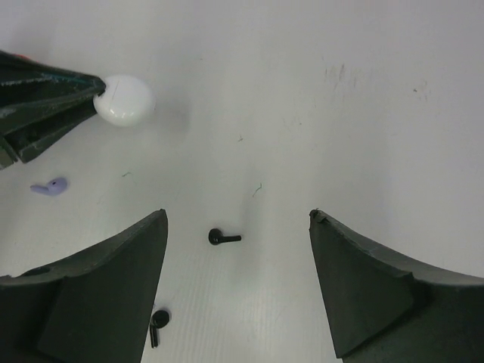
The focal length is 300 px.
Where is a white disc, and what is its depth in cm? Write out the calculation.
Pixel: (126, 102)
Opposite edges: (105, 90), (149, 114)
Apparent size = √((149 - 105)² + (114 - 90)²) = 50 px
True size ≈ 3.9 cm
Distance from the camera = focal length × true size / apparent size = 300 × 3.9 / 50 = 23.4 cm
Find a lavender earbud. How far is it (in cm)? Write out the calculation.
Pixel: (56, 185)
Opposite edges: (36, 192), (66, 183)
Apparent size = √((66 - 36)² + (192 - 183)²) = 31 px
True size ≈ 3.0 cm
Distance from the camera = focal length × true size / apparent size = 300 × 3.0 / 31 = 29.0 cm
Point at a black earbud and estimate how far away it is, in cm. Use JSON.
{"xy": [160, 319], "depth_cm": 26.9}
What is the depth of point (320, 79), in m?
0.351
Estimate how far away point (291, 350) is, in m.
0.280
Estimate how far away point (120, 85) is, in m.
0.241
